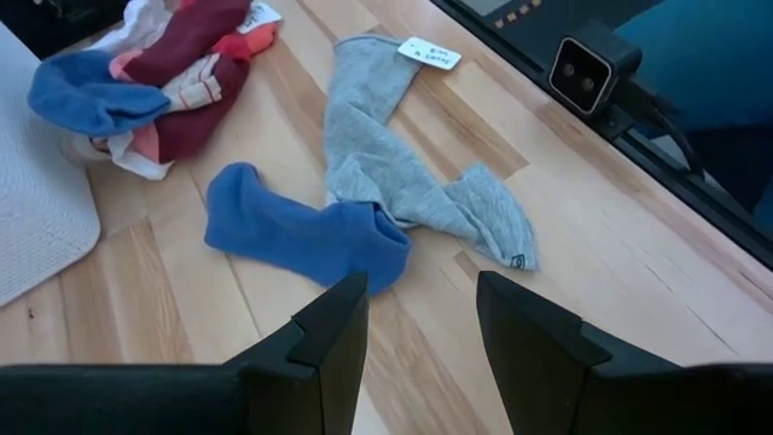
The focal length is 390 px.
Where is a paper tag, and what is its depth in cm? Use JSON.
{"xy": [417, 48], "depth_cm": 33.8}
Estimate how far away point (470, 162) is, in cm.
29.0
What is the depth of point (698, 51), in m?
0.599
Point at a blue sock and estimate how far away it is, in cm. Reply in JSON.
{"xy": [326, 243], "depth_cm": 25.2}
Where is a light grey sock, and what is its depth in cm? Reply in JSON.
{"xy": [377, 170], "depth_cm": 27.6}
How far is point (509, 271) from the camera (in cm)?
24.8
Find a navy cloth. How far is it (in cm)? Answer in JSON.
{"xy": [100, 106], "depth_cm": 26.9}
